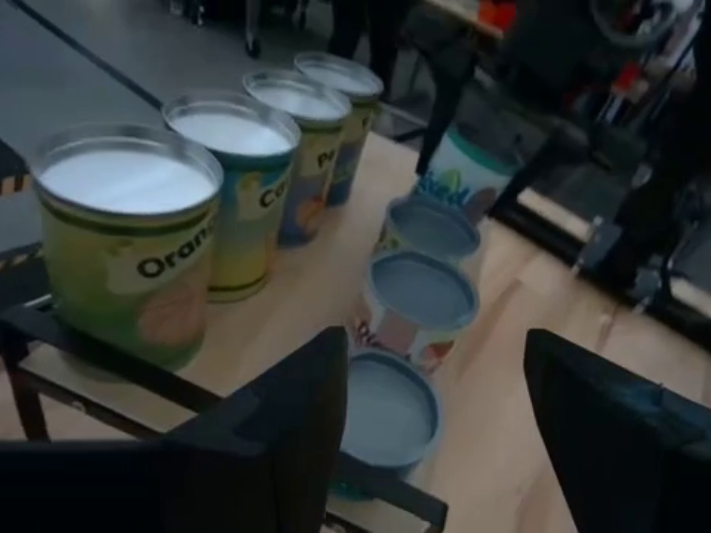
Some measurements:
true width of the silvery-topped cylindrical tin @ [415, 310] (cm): 5.5
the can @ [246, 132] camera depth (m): 0.241
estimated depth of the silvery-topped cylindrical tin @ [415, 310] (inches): 9.8
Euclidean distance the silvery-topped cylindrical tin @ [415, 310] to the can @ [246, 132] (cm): 12.4
